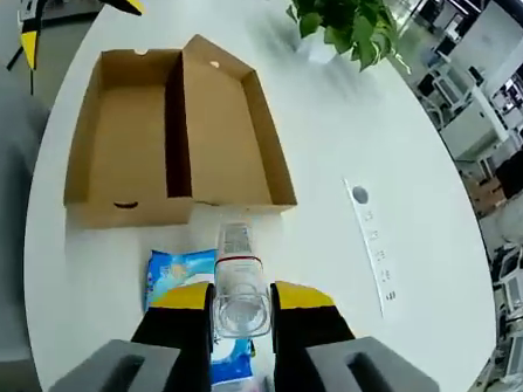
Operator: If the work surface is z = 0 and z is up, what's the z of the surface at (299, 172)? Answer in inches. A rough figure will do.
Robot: 0 inches
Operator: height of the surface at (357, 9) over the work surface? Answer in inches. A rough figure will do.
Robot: 9 inches
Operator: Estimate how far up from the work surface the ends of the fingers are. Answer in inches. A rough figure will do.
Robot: 8 inches
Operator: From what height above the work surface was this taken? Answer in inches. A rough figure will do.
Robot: 13 inches
